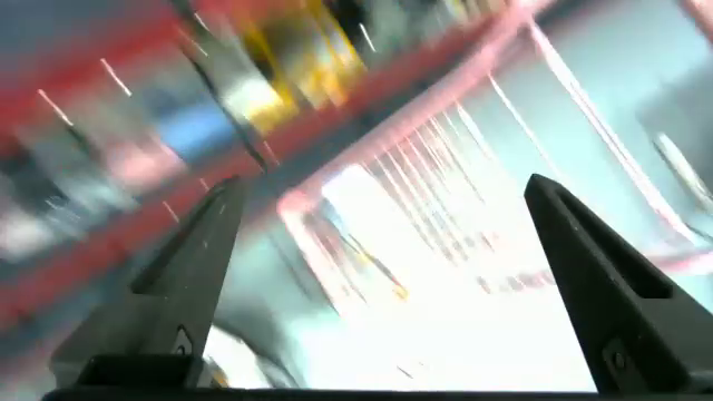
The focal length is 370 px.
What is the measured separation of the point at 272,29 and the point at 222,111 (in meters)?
0.185

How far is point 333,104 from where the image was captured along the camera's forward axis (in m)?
0.740

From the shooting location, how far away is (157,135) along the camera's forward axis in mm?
653

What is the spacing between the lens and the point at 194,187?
703mm

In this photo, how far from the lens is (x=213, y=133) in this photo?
69.3 centimetres

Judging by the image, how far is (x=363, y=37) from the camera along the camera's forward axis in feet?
2.396

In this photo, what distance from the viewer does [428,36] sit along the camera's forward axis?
0.791m

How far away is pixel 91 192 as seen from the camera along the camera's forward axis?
0.646 metres

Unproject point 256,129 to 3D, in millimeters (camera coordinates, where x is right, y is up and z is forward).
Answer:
(-191, 145, 713)

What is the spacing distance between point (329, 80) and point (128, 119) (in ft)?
1.231

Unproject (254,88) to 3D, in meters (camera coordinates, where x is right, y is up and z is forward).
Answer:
(-0.189, 0.218, 0.687)

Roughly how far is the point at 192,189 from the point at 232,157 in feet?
0.324

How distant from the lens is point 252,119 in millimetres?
705

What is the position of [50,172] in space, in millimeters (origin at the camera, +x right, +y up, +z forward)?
(-521, 55, 620)

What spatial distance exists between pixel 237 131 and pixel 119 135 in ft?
0.663

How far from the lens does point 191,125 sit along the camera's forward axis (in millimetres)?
672

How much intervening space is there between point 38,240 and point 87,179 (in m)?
0.128

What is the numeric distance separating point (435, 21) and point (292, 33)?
315mm
